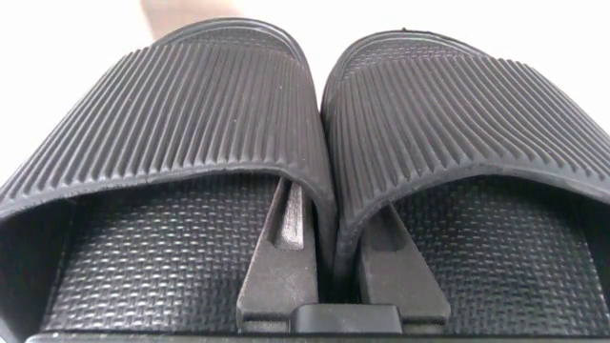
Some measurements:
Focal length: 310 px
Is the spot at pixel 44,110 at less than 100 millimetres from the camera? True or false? false
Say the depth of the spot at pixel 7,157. The depth is 0.251 metres.
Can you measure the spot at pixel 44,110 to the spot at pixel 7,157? Approximately 0.066 metres.
